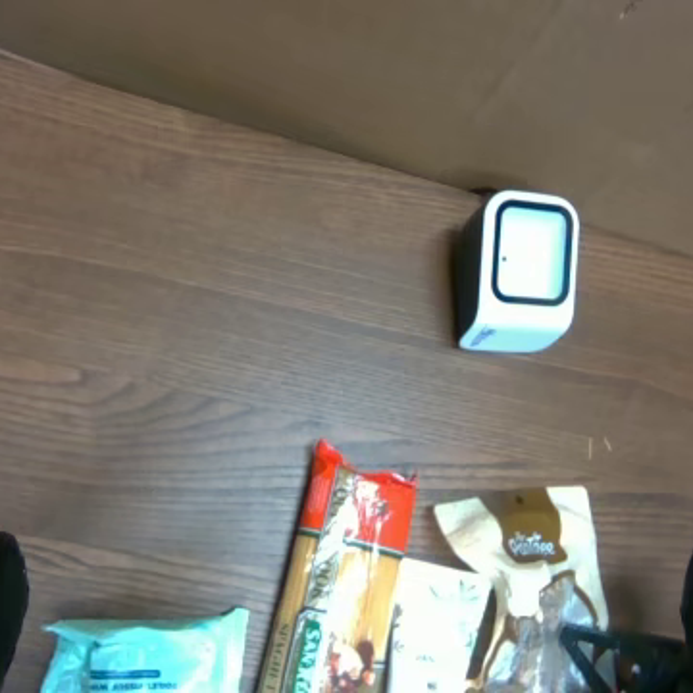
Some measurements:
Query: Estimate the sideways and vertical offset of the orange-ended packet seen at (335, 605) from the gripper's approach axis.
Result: 0.3 inches to the left / 11.2 inches down
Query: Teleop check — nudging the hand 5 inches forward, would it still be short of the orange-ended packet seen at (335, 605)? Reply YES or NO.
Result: YES
